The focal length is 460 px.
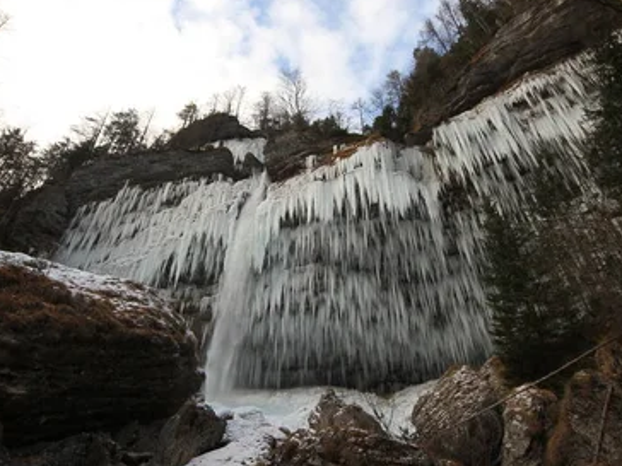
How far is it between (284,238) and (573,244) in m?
11.1

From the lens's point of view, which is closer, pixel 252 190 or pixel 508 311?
pixel 508 311

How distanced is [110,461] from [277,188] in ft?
43.9

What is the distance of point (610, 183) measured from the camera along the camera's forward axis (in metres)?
7.86

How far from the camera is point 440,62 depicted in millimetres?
26419

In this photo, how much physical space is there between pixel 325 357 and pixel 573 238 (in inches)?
412

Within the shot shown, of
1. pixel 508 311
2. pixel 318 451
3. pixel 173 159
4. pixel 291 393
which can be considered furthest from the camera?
pixel 173 159

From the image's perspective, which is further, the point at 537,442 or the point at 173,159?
the point at 173,159

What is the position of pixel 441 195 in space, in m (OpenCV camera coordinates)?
(4.64, -1.30, 16.47)

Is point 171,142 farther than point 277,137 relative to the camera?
Yes

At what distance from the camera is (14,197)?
92.8 ft

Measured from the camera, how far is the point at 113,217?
21.6m

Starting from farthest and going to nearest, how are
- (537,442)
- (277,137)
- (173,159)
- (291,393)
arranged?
(277,137)
(173,159)
(291,393)
(537,442)

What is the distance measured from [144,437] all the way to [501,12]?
26798mm

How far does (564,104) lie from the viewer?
49.3ft

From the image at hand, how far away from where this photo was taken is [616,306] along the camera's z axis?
21.8 feet

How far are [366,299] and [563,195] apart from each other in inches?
271

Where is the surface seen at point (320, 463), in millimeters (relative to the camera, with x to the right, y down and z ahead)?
(112, 2762, 5340)

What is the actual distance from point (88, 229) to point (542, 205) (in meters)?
19.1

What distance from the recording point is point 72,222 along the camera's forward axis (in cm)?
2228

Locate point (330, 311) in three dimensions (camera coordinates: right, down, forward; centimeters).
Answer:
(68, 277, 1590)

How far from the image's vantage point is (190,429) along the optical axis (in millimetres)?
7551

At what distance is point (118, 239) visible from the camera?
813 inches
